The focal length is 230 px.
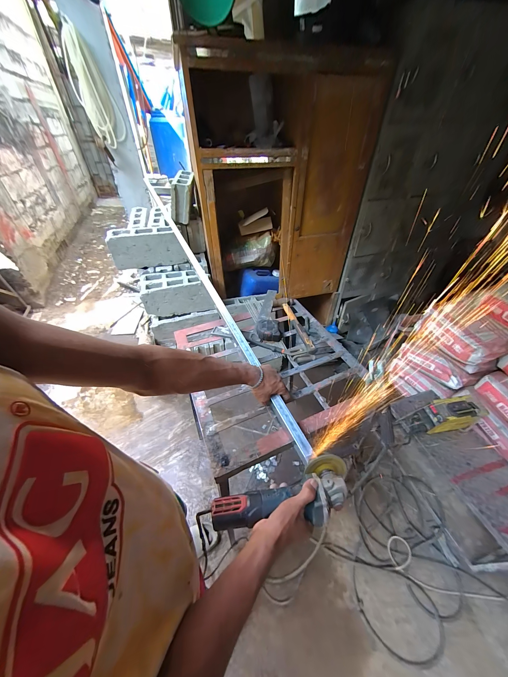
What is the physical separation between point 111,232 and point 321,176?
1.200m

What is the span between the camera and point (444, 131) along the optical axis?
1.254 metres

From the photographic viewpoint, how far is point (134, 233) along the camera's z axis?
1248mm

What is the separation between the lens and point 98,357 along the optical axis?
0.973ft

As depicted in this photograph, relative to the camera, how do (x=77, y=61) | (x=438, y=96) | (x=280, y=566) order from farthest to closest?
(x=77, y=61)
(x=438, y=96)
(x=280, y=566)

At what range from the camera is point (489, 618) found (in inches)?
35.86

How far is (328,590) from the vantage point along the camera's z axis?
97.6 cm

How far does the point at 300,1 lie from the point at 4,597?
33.36 inches

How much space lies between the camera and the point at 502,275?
1.003m

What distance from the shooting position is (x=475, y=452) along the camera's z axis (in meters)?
1.063

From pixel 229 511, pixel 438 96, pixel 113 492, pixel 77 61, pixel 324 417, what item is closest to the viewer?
pixel 113 492

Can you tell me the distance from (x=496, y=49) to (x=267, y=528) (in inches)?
80.99

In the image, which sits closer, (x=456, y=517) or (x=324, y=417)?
(x=324, y=417)

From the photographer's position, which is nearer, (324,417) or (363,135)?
(324,417)

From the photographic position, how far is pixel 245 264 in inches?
61.90

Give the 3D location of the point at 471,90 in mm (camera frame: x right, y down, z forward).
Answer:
(1081, -1235, 1137)

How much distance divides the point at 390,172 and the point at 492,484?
167.5cm

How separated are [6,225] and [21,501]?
9.142 feet

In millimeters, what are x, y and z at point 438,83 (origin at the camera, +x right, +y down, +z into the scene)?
(898, -1242, 1114)

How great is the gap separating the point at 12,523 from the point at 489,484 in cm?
151.4

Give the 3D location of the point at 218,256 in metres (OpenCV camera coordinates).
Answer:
(-0.213, -0.493, 1.380)

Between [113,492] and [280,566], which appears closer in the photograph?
[113,492]

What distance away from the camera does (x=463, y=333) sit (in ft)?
3.732
